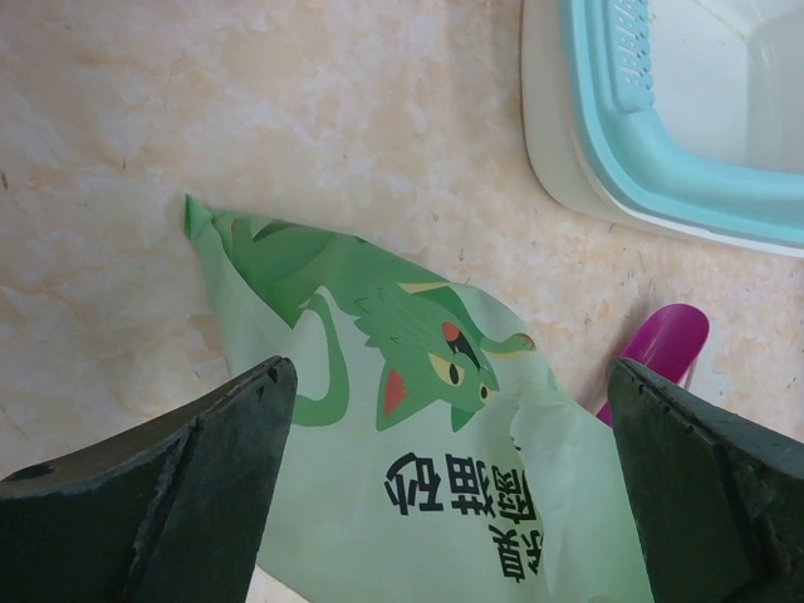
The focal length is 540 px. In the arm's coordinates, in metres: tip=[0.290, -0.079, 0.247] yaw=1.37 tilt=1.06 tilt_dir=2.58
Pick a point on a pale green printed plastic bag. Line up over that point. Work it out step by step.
Pale green printed plastic bag: at (450, 495)
Where the gripper would land: (327, 363)
Offset right in the image ≈ 0.047 m
Offset up in the image ≈ -0.057 m
Image right, in the arm's axes = (cos(yaw), sin(yaw)) = (cos(1.37), sin(1.37)) = (0.199, 0.980)
Image up, in the arm's axes = (-sin(yaw), cos(yaw)) = (-0.980, 0.199)
Move = offset right × image right + offset up × image up = 0.047 × (0.199, 0.980) + (-0.057) × (-0.980, 0.199) = (0.065, 0.035) m
New position = tip + move = (0.290, -0.079) + (0.065, 0.035) = (0.355, -0.044) m
Length of the move = √(0.065² + 0.035²) = 0.074 m
Lined up to begin with (within 0.02 m)? 0.074 ≥ 0.02, so no
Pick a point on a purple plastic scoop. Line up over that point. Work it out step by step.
Purple plastic scoop: at (665, 346)
Where the gripper would land: (327, 363)
Offset right in the image ≈ 0.370 m
Offset up in the image ≈ 0.009 m
Image right, in the arm's axes = (cos(yaw), sin(yaw)) = (cos(1.37), sin(1.37)) = (0.199, 0.980)
Image up, in the arm's axes = (-sin(yaw), cos(yaw)) = (-0.980, 0.199)
Move = offset right × image right + offset up × image up = 0.370 × (0.199, 0.980) + 0.009 × (-0.980, 0.199) = (0.065, 0.364) m
New position = tip + move = (0.290, -0.079) + (0.065, 0.364) = (0.355, 0.285) m
Length of the move = √(0.065² + 0.364²) = 0.370 m
Lined up to begin with (within 0.02 m)? 0.370 ≥ 0.02, so no
